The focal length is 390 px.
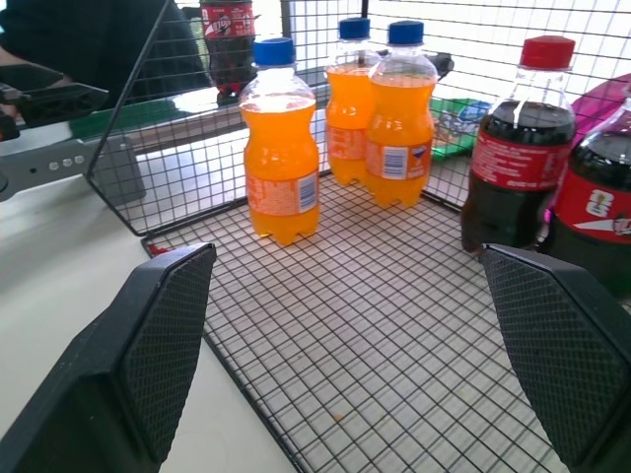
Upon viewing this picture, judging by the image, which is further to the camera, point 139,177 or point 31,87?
point 139,177

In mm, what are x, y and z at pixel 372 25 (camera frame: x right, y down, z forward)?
(59, -208, 384)

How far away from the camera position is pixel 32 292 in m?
0.31

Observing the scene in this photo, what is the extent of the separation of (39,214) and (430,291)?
40.2 centimetres

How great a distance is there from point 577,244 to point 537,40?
129 millimetres

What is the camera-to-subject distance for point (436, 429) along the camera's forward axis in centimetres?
20.6

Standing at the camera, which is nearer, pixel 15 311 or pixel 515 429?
pixel 515 429

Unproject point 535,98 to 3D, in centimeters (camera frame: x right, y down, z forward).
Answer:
(14.6, -9.0, 25.3)

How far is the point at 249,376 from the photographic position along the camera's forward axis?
0.775ft

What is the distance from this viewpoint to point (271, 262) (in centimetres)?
32.7

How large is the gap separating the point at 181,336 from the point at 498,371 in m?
0.21

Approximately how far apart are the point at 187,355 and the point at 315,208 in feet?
0.86

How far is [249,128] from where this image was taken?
0.974ft

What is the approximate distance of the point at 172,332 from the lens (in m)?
0.07

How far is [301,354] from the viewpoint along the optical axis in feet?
0.82

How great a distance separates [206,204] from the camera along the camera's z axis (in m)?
0.40

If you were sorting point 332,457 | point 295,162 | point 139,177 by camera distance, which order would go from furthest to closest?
point 139,177
point 295,162
point 332,457

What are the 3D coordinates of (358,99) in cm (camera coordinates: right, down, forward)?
(4.4, -13.2, 37.7)

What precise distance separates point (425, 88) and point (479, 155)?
89mm

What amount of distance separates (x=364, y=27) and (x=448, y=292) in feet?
0.83

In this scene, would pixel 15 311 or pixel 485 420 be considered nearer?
pixel 485 420

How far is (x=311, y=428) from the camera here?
8.22 inches

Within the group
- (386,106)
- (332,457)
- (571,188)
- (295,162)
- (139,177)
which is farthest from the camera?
(139,177)
